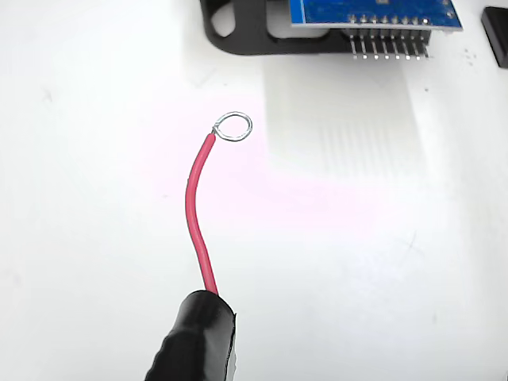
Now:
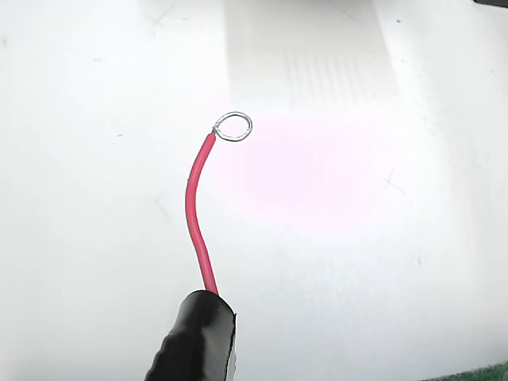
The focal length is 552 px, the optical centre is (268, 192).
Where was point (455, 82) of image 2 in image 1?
[475, 149]
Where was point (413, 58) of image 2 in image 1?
[438, 126]
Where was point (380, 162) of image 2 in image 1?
[403, 226]
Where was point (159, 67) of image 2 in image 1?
[203, 130]
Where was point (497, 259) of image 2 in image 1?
out of view
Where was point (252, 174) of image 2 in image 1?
[286, 235]
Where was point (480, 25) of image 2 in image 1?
[503, 91]
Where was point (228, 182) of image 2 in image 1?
[265, 242]
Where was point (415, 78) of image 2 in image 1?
[439, 147]
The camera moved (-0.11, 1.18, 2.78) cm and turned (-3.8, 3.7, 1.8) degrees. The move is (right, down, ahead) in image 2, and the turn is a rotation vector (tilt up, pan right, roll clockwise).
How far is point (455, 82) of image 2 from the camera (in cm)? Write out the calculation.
In image 1: (475, 149)
Lens distortion: too large to triangulate
Depth: about 28.7 cm
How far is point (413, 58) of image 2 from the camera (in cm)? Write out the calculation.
In image 1: (438, 126)
Lens distortion: too large to triangulate
Depth: about 29.3 cm
